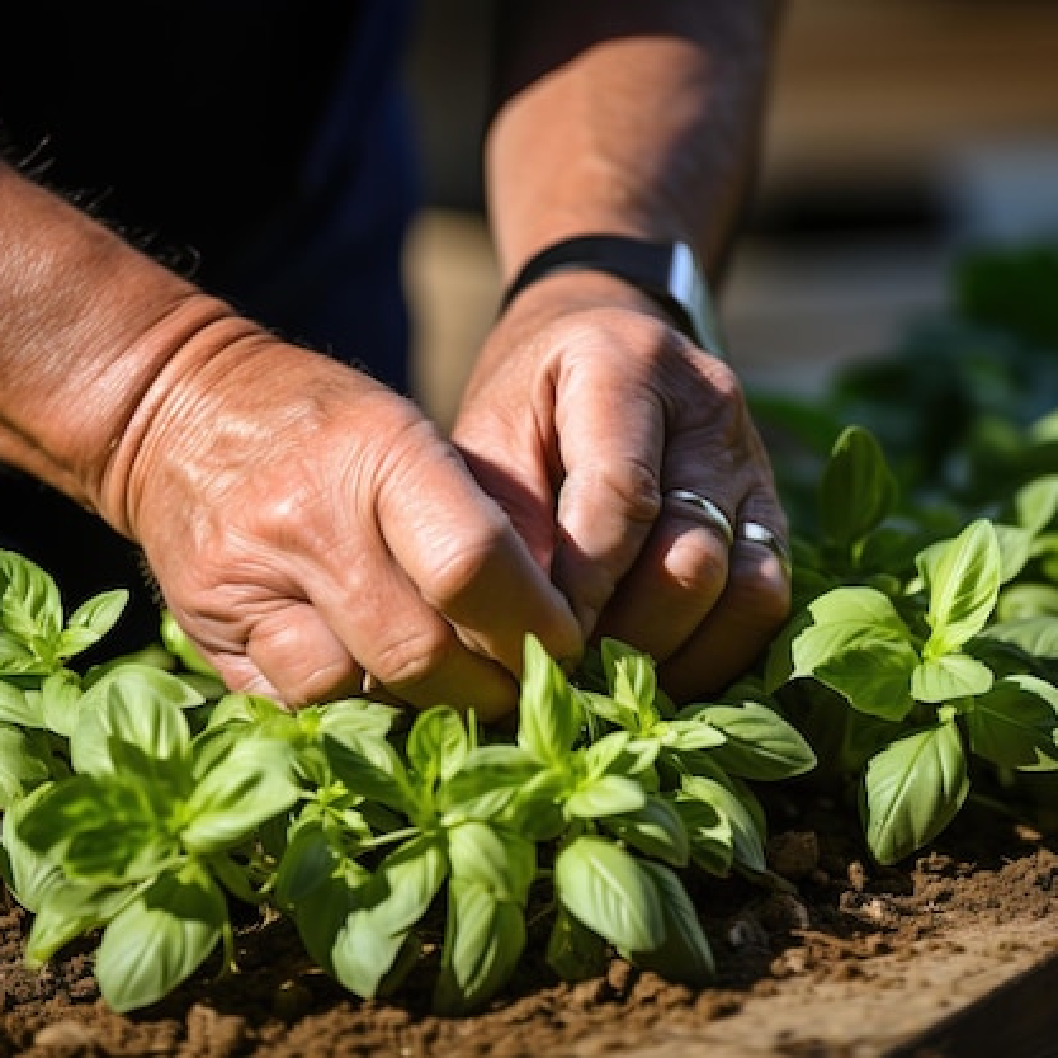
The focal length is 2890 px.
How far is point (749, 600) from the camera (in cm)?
91.9
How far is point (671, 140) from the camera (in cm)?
116.6
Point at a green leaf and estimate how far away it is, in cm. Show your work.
Pixel: (483, 914)
Endpoints: (465, 1011), (496, 830)
Span in the image = √((496 − 465)² + (1011 − 830)²) = 184 px
Physical span ≈ 5.1 cm
Depth = focal length × physical span ÷ span in the image = 2890 × 5.1 ÷ 184 = 80.1 cm
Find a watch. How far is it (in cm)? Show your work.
Pixel: (640, 272)
Endpoints: (539, 252), (714, 303)
Span in the image = √((714 − 539)² + (303 − 252)²) = 182 px
Physical span ≈ 6.7 cm
Depth = focal length × physical span ÷ span in the image = 2890 × 6.7 ÷ 182 = 106.4 cm
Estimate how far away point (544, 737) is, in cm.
82.0
